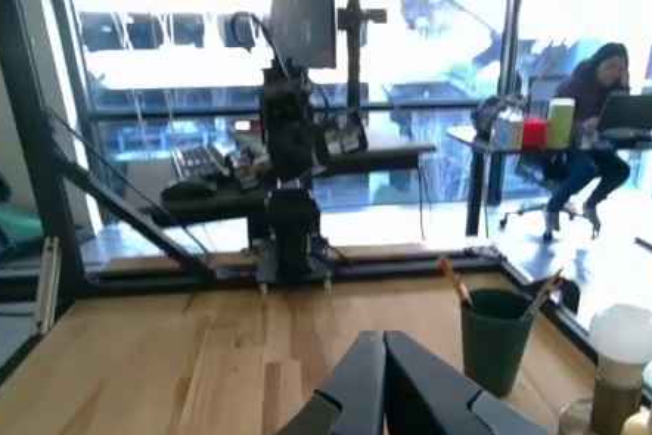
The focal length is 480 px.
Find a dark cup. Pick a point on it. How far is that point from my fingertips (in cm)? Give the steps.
Where the fingertips would meet: pixel (391, 346), depth ≈ 10.9 cm
Dark cup: pixel (497, 329), depth ≈ 48.9 cm
Ahead = object depth − fingertip depth = 48.9 − 10.9 = 38.0 cm
Right of the fingertips ≈ 14.6 cm
Down from the fingertips ≈ 4.7 cm
Straight-line distance = √(ahead² + right² + down²) = √(38.0² + 14.6² + 4.7²) = 41.0 cm
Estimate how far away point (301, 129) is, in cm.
60.7
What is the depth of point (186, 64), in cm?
337.7
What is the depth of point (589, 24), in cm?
349.9
